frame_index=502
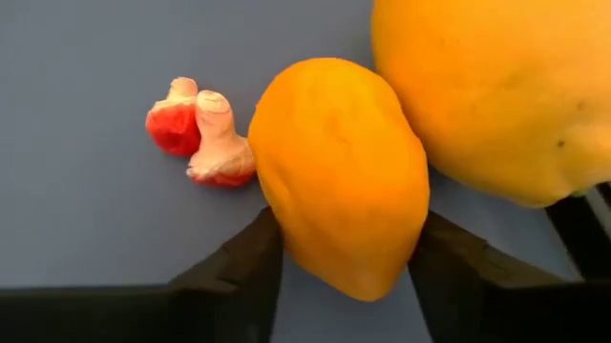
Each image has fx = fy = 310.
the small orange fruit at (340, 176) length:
0.073m
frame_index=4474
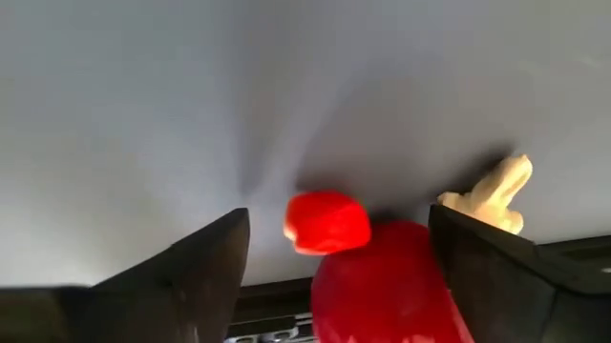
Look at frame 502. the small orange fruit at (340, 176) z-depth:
0.080m
